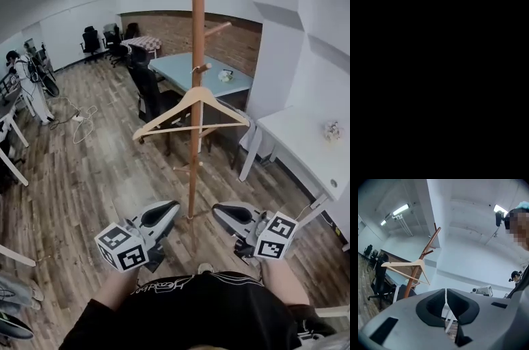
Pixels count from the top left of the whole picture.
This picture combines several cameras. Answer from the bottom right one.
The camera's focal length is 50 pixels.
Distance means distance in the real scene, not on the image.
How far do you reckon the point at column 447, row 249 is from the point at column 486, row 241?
169.5 centimeters
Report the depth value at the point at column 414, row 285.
37.7 centimeters
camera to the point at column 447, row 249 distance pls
180.1 centimeters
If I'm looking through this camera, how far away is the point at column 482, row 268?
145.7 centimeters
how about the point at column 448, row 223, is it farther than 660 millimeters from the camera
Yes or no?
yes
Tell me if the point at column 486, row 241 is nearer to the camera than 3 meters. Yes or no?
yes
